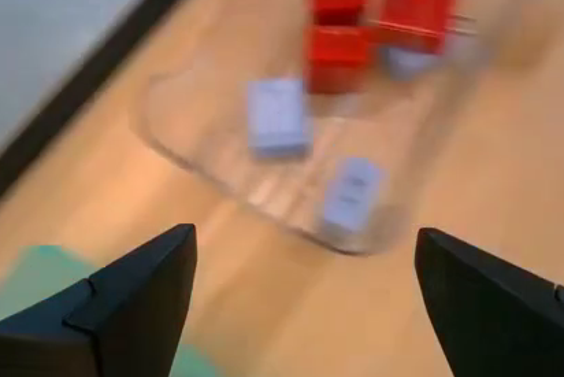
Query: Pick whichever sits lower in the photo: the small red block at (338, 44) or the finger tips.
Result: the finger tips
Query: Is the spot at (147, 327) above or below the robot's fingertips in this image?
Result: below
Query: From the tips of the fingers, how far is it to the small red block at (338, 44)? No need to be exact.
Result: 9in
